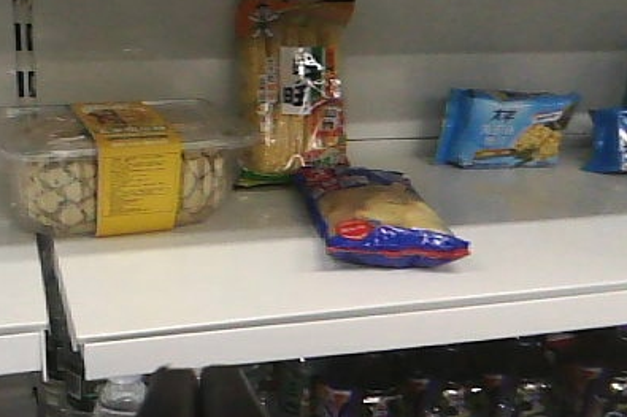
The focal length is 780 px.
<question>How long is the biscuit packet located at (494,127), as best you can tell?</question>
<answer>13.8 cm</answer>
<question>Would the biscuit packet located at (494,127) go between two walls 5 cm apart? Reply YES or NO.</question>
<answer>NO</answer>
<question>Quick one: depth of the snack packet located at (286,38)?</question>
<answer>81.5 cm</answer>
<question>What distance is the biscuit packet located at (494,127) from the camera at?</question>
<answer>88.3 cm</answer>
